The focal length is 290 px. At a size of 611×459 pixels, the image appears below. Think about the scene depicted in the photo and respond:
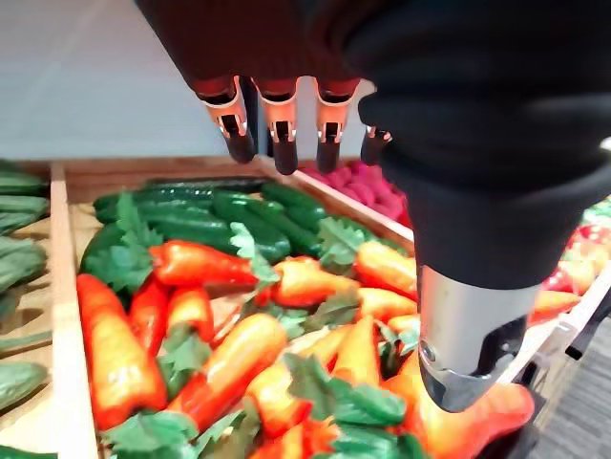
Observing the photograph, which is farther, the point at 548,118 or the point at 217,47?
the point at 217,47

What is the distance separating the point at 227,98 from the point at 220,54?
0.169 ft

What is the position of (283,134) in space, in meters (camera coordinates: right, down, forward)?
(-0.018, -0.060, 0.169)

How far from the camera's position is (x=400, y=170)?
0.068 meters

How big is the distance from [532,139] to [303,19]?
52 millimetres

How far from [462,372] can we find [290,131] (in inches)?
5.89

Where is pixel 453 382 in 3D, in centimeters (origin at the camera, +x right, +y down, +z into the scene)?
(3.0, 3.1, 6.0)

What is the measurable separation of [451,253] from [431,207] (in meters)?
0.011

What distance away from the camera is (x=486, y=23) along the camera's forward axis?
5.5 cm

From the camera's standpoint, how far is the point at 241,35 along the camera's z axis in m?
0.072

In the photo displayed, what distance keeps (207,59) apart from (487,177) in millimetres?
82

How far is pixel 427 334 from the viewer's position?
2.49 inches

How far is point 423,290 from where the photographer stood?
66 mm

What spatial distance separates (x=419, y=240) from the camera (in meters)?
0.074

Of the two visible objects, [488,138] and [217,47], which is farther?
[217,47]

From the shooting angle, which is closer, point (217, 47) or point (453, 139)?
point (453, 139)

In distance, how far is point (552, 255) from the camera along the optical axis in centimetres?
5.6

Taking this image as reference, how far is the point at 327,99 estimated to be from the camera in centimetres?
13.1

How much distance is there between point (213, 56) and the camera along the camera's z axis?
0.082 m

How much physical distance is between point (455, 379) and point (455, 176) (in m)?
0.042

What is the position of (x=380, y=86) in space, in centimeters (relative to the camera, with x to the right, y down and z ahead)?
(1.5, -3.2, 6.1)
